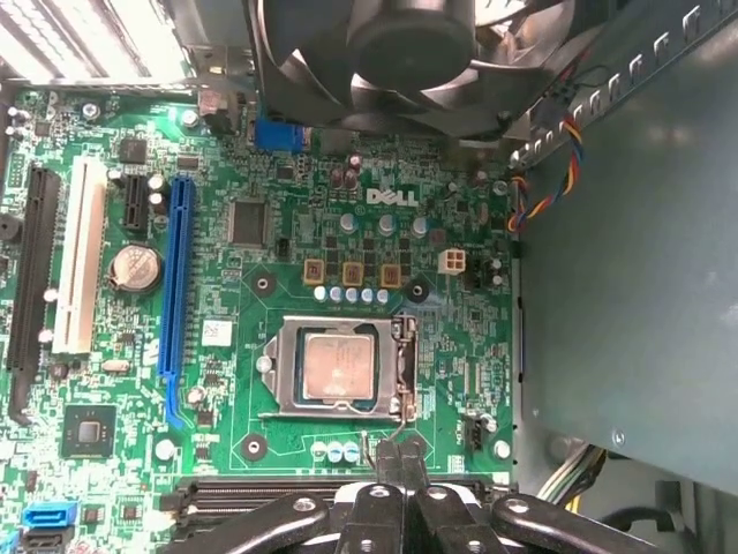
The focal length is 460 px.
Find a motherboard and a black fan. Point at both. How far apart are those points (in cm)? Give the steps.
Motherboard: pixel (260, 300), depth ≈ 21.6 cm
Black fan: pixel (377, 66), depth ≈ 13.7 cm
Gap in the image plane ≈ 9.2 cm
Depth gap = 21.6 − 13.7 = 7.9 cm
Distance = √(gap in the image plane² + depth gap²) = √(9.2² + 7.9²) = 12.1 cm
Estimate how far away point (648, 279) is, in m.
0.150
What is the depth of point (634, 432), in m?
0.152
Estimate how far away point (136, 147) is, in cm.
21.6
